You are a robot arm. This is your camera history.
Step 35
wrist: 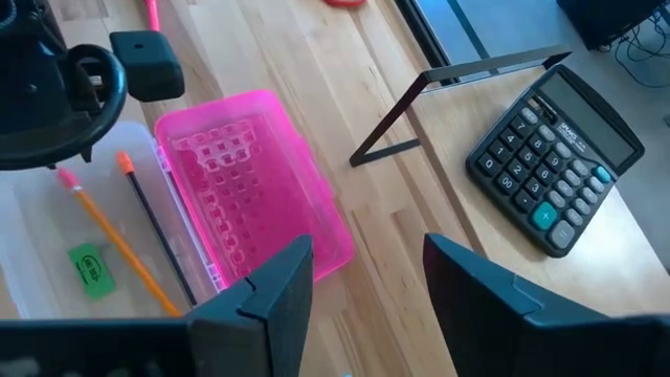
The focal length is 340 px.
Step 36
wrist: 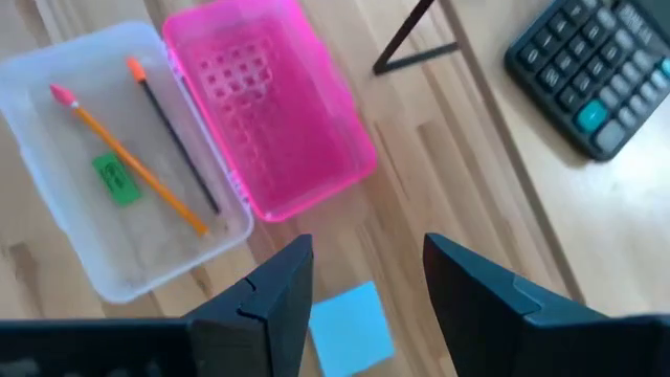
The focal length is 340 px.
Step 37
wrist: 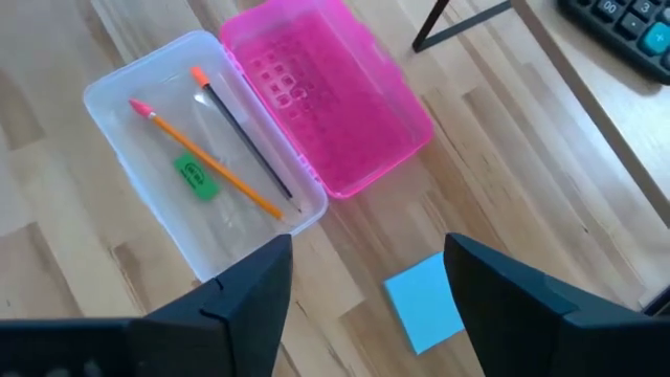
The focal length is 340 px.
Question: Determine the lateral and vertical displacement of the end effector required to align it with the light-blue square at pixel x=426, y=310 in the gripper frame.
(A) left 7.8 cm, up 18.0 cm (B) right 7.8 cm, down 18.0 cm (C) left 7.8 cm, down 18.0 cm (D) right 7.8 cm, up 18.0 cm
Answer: B

